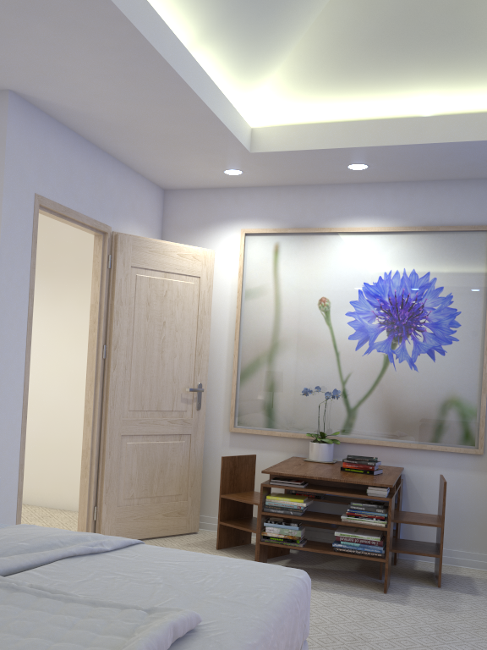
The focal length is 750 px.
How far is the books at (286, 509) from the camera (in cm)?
443.1
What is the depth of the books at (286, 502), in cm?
443.9
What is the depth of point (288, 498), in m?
4.428
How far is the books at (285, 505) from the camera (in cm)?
443.6
